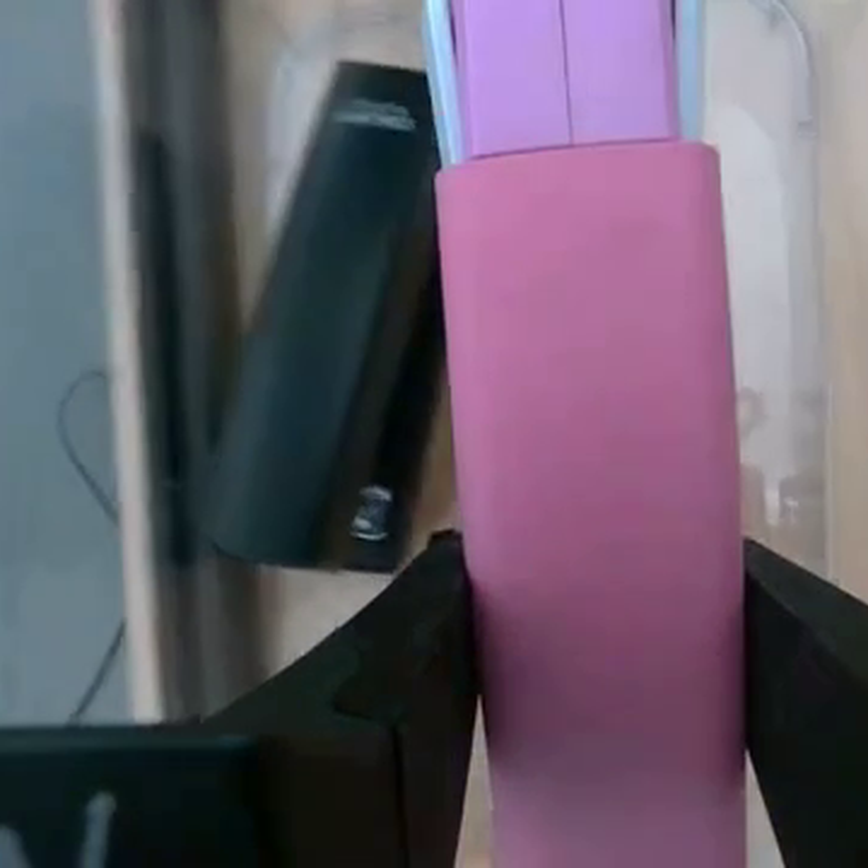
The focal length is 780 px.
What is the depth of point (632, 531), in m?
0.086
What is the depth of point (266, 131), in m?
0.214
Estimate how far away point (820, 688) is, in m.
0.075
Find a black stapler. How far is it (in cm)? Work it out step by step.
Pixel: (324, 362)
Edge pixels: (293, 568), (389, 67)
Apparent span = √((389 - 293)² + (568 - 67)²) = 510 px
Real span ≈ 10.9 cm
Distance = focal length · real span / apparent span = 780 · 10.9 / 510 = 16.7 cm
